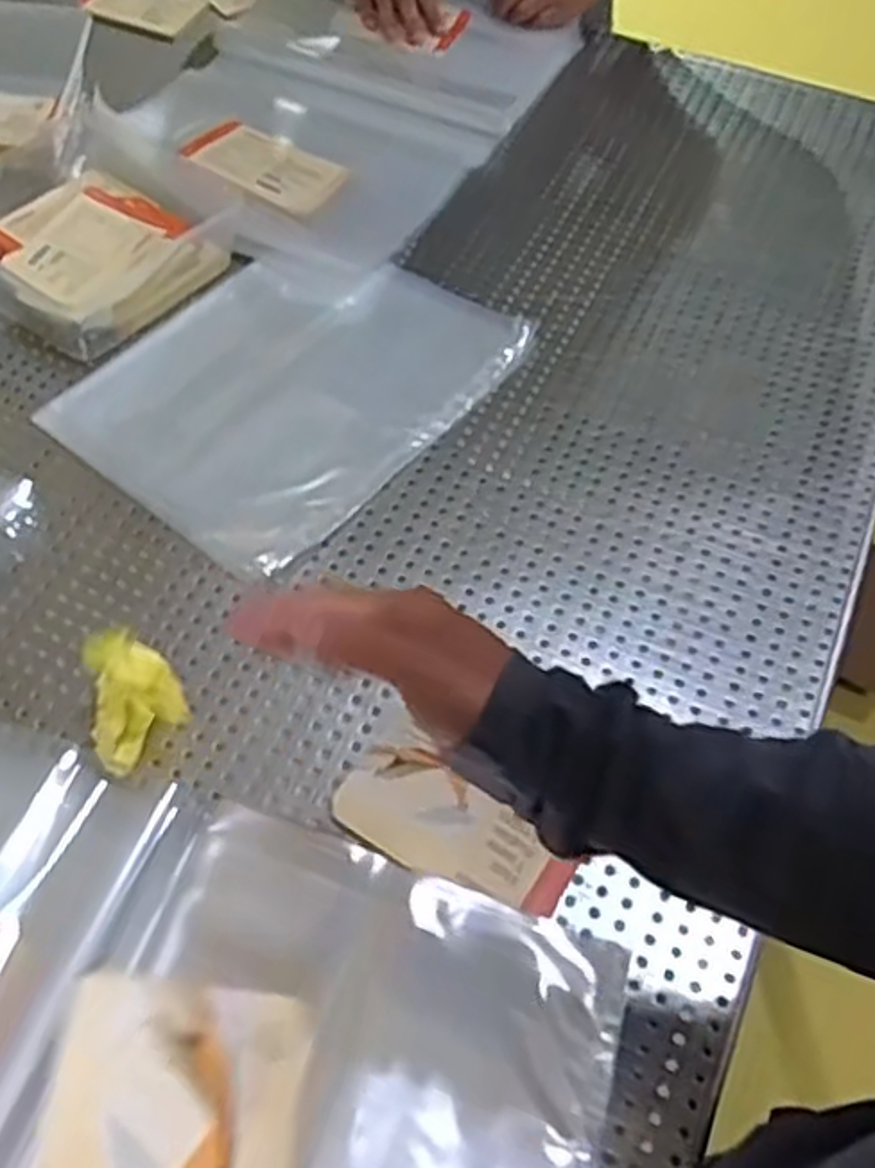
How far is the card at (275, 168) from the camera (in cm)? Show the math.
Edge pixels: (197, 135), (330, 198)
Physical span ≈ 13.4 cm
Apparent span = √((330 − 197)² + (198 − 135)²) = 147 px
Focal length ≈ 1070 px
Depth = focal length × physical span ÷ apparent span = 1070 × 13.4 ÷ 147 = 97.5 cm
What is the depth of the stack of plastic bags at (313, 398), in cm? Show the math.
Edge pixels: (36, 423), (528, 328)
Physical span ≈ 38.1 cm
Apparent span = √((528 − 36)² + (423 − 328)²) = 501 px
Depth = focal length × physical span ÷ apparent span = 1070 × 38.1 ÷ 501 = 81.4 cm
